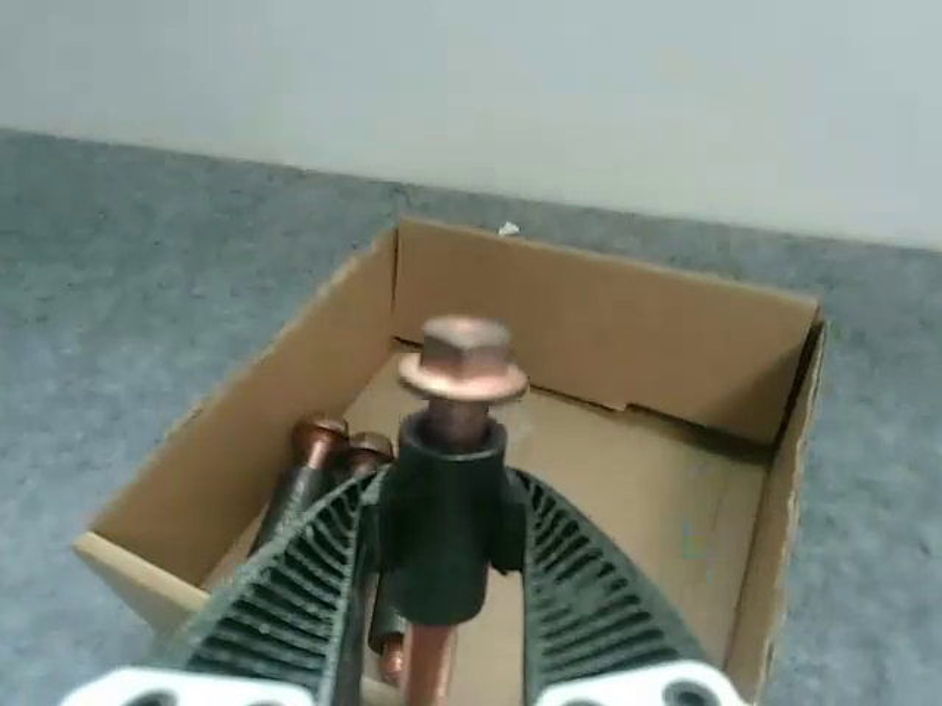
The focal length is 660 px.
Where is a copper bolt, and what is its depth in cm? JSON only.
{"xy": [318, 434], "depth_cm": 22.1}
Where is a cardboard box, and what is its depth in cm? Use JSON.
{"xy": [666, 412], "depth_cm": 23.0}
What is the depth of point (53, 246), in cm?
35.1
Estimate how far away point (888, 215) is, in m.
0.31
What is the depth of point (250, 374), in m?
0.20
